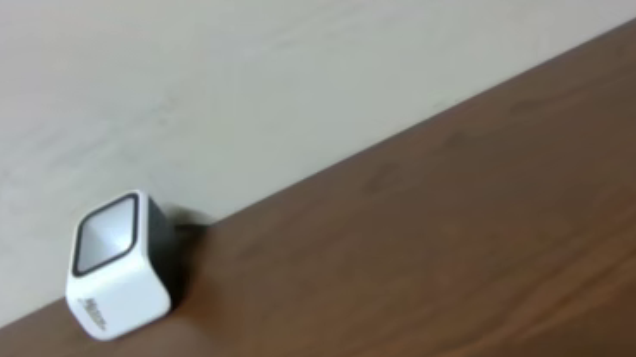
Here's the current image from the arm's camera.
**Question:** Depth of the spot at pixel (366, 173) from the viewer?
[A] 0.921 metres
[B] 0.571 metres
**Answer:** [B]

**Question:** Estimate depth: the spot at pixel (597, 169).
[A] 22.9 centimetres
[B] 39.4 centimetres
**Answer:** [B]

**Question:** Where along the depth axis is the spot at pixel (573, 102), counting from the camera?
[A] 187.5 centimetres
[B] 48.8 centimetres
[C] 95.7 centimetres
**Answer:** [B]

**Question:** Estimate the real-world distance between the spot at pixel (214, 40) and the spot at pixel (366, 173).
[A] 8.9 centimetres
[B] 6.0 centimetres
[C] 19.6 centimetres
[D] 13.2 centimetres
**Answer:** [C]

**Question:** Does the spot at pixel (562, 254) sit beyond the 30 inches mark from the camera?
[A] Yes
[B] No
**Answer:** [B]

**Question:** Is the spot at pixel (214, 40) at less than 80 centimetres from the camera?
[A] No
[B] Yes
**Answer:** [B]

